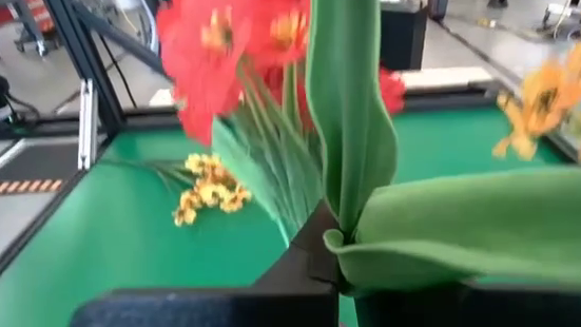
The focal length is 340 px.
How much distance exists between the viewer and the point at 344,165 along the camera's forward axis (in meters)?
0.08

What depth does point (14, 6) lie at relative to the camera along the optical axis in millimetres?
3909

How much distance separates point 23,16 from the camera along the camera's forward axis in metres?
3.97

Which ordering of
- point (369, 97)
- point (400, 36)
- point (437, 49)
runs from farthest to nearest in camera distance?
point (437, 49) → point (400, 36) → point (369, 97)

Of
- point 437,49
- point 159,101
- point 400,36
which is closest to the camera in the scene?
point 159,101

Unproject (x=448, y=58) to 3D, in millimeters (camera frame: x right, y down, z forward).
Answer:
(1464, -970, 3088)

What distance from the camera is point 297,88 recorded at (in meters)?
0.13

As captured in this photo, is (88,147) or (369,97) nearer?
(369,97)

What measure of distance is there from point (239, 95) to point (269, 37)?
25mm

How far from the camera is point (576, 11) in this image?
337.2 centimetres

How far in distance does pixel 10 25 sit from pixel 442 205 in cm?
548.3

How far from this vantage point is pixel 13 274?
0.41 metres

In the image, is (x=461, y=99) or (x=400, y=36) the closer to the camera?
(x=461, y=99)

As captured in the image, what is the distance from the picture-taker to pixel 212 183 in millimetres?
463

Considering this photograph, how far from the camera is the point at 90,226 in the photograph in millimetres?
460

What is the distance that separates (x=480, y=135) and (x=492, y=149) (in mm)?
43

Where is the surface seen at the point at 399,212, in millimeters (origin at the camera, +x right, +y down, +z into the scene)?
(22, 10, 68)

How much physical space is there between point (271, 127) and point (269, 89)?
0.049ft

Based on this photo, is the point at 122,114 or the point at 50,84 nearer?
the point at 122,114

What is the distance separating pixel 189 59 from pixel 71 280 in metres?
0.36

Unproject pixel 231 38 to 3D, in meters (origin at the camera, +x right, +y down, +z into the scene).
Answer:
(-0.023, -0.049, 0.135)

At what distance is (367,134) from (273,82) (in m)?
0.06

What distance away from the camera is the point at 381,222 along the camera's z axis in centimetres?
7.0
